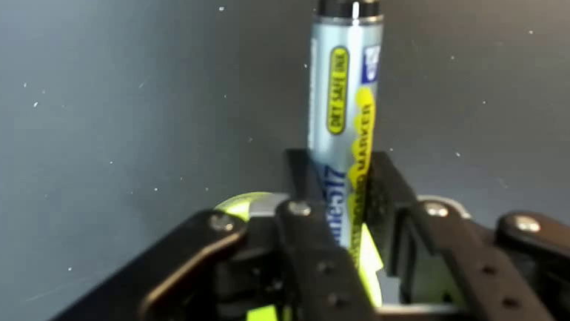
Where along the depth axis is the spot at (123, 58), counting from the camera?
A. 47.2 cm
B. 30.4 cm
B
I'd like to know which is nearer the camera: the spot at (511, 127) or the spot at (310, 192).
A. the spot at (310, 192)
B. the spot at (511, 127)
A
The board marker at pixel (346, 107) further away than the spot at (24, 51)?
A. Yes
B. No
B
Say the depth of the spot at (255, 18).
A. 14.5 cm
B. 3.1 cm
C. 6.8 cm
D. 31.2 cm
D
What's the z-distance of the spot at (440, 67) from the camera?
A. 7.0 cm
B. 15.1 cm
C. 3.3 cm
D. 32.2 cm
D
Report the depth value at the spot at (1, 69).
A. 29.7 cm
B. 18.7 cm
A
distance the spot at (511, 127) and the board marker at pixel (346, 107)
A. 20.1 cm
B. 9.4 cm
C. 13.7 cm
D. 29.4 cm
A
